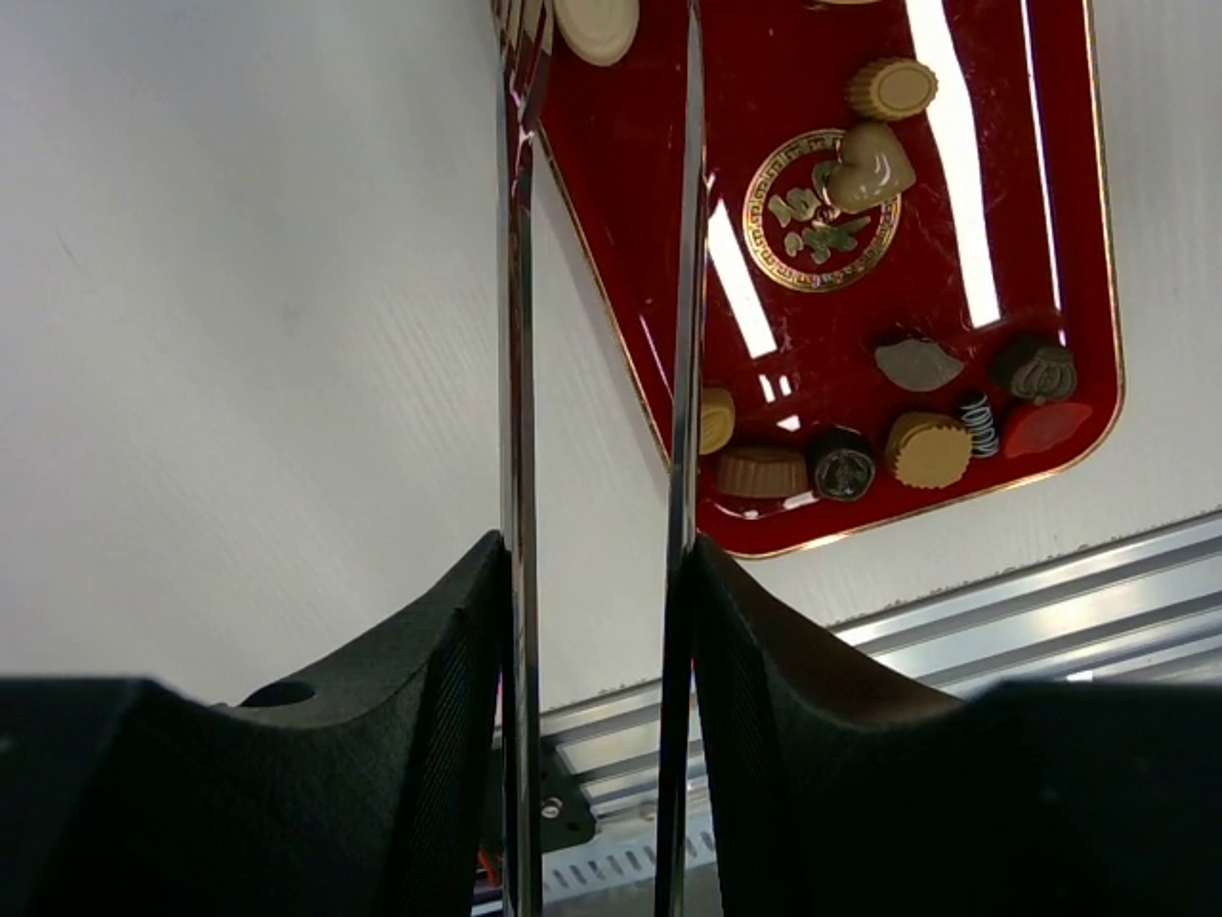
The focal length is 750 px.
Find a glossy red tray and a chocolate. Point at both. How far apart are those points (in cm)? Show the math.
Glossy red tray: at (990, 253), depth ≈ 26.7 cm
Chocolate: at (837, 453), depth ≈ 28.6 cm
Offset in the image plane ≈ 8.7 cm
Depth offset = 28.6 − 26.7 = 1.9 cm
Distance = √(offset in the image plane² + depth offset²) = √(8.7² + 1.9²) = 8.9 cm
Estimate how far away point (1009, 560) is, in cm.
32.5
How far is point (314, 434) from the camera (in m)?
0.31
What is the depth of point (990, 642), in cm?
34.6
